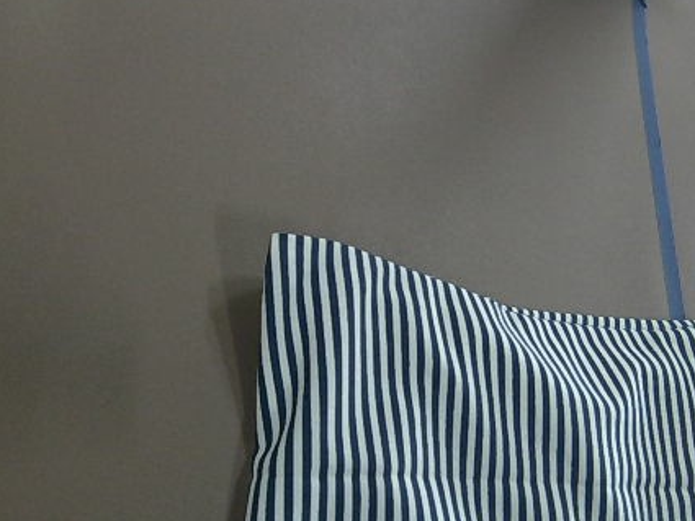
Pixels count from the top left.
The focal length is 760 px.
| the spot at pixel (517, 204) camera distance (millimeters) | 362 |
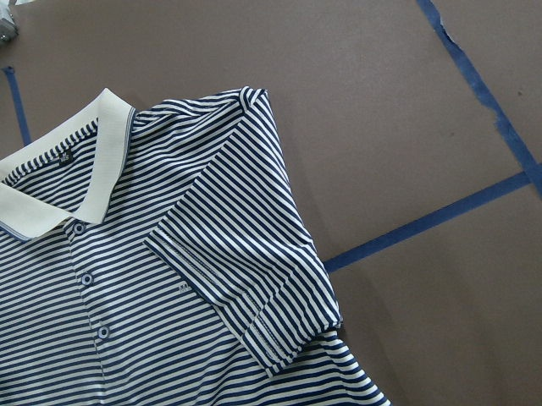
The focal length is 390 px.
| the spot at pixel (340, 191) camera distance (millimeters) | 317 |
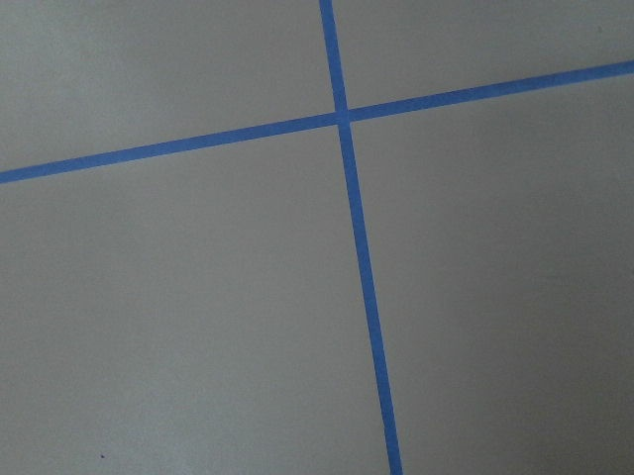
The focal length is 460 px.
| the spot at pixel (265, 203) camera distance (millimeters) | 377 |
